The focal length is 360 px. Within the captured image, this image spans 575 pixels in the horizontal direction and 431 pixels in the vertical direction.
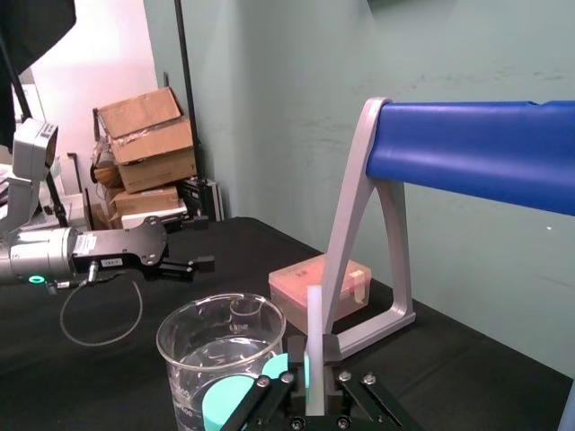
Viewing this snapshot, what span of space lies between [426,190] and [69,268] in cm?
66.8

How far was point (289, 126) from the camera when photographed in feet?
3.730

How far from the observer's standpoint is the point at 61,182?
2.228 meters

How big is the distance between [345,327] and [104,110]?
163.2 cm

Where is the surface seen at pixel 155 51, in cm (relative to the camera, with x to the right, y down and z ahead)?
(-85.3, -107.1, 221.5)

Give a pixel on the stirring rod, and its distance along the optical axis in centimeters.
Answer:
(314, 341), 16.0 centimeters

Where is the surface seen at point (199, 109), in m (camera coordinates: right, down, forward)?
(-0.459, -0.565, 1.777)

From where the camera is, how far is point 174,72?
6.544 ft

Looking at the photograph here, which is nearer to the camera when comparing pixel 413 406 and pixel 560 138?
pixel 560 138

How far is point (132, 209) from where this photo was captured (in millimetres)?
1675

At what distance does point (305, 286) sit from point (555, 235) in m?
0.438

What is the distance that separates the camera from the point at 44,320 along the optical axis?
0.489 m

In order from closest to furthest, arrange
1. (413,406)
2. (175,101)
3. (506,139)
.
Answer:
(506,139)
(413,406)
(175,101)

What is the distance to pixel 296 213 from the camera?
1.221 meters

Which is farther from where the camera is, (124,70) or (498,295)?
(124,70)

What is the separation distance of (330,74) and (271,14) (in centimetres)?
34.2

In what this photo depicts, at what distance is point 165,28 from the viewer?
6.423 feet

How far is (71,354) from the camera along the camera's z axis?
418 millimetres
